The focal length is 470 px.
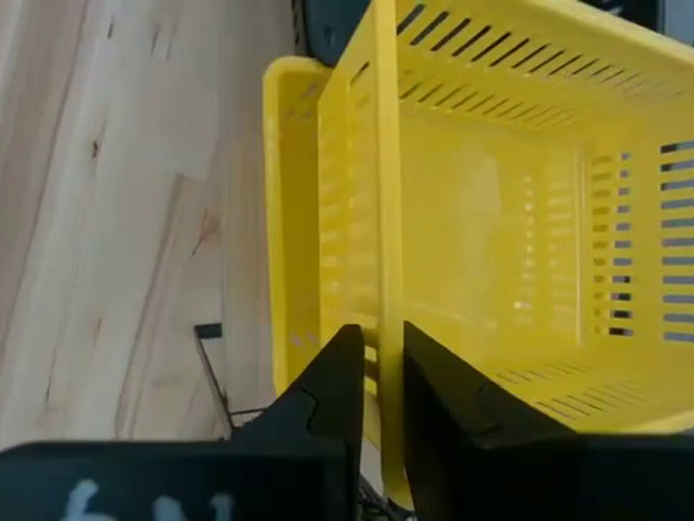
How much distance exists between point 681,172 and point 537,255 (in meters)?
0.074

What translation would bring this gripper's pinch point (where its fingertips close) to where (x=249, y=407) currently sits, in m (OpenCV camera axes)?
(-0.085, 0.099, 0.263)

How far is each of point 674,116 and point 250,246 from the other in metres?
0.268

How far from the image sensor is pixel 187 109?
12.74 inches

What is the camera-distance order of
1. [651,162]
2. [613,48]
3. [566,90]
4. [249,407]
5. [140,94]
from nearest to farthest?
[613,48]
[566,90]
[651,162]
[140,94]
[249,407]

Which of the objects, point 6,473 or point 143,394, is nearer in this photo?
point 6,473

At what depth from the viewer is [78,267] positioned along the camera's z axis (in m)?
0.310

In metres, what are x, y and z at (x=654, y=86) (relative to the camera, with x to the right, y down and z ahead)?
(0.127, -0.072, 0.197)

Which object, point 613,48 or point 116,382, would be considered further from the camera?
point 116,382

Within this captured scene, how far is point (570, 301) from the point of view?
249mm

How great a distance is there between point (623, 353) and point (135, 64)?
13.49 inches

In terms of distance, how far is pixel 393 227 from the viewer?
9.9cm

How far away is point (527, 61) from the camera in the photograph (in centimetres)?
17.4

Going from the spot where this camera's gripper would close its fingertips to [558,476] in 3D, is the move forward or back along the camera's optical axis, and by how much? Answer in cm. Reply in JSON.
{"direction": "back", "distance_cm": 6.6}

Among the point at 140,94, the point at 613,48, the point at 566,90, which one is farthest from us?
the point at 140,94

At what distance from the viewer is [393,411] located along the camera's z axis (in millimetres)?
94

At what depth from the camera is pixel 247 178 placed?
1.140 ft

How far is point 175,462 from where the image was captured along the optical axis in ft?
0.110

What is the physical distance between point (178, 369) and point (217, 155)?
16.2 centimetres

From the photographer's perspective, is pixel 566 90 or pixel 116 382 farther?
pixel 116 382

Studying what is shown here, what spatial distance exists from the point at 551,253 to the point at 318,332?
5.51 inches

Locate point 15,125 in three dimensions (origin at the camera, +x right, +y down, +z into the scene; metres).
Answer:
(-0.209, -0.085, 0.284)

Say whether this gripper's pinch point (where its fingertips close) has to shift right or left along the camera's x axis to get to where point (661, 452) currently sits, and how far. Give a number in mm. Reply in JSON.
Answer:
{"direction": "right", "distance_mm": 17}

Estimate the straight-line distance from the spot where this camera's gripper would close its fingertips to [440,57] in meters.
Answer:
0.111

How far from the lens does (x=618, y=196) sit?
248 millimetres

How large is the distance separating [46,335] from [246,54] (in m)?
0.240

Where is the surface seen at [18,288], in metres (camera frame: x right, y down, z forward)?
(-0.217, 0.019, 0.297)
